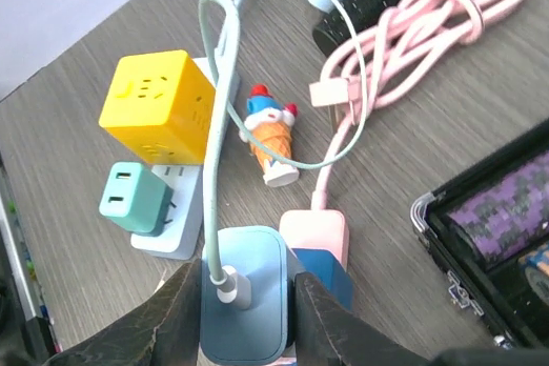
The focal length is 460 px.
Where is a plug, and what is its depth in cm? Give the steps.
Location: (136, 197)
Edge pixels: (104, 188), (169, 207)
Span in pixels = √((169 - 104)² + (207 - 188)²) = 68 px
True span ≈ 4.8 cm
Depth = focal length · true span / span in pixels = 460 · 4.8 / 68 = 32.5 cm
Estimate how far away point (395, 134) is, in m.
0.331
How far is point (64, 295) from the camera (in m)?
0.386
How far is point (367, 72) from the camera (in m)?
0.331
